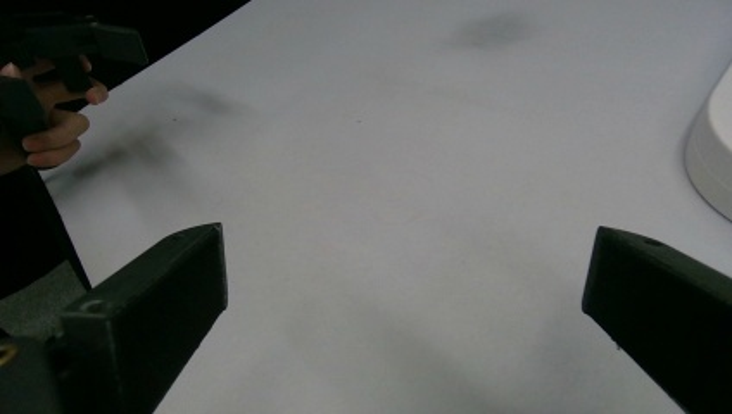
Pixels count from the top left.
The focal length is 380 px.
How far is the spot at (278, 194) from where the picture was taken?
A) 0.466 m
B) 0.258 m
B) 0.258 m
For this image, determine the depth of the spot at (94, 131).
A) 0.932 m
B) 0.429 m
B) 0.429 m
Which of the spot at (561, 245) or the spot at (106, 49) is the shorter distance from the camera?
A) the spot at (561, 245)
B) the spot at (106, 49)
A) the spot at (561, 245)
what is distance of the spot at (418, 392) to the camera
A) 0.152 m
B) 0.234 m
A) 0.152 m
whether the spot at (596, 154) is farther from the viewer than the spot at (202, 192)
A) No
B) Yes
A) No
